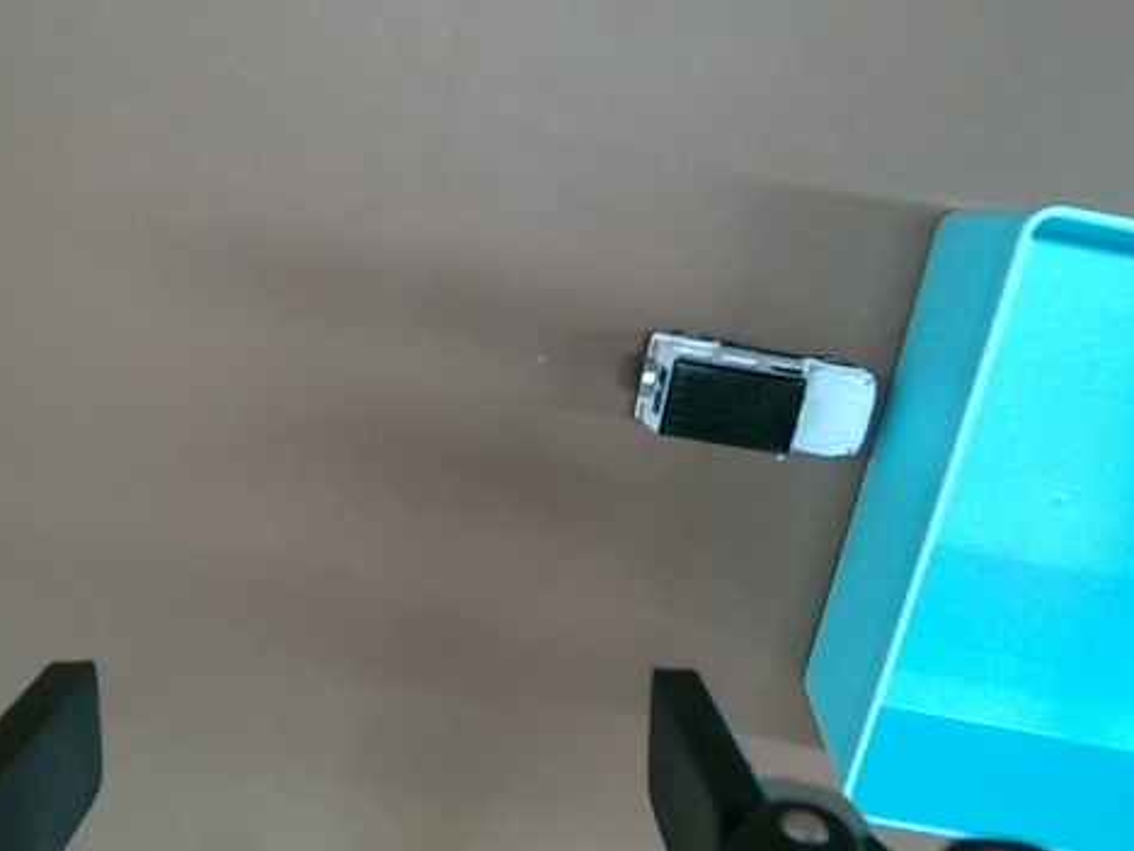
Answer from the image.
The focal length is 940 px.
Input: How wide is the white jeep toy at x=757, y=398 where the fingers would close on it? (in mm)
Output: 50 millimeters
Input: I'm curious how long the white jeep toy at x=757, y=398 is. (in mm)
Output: 129 millimeters
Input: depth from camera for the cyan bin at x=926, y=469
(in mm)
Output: 454 millimeters
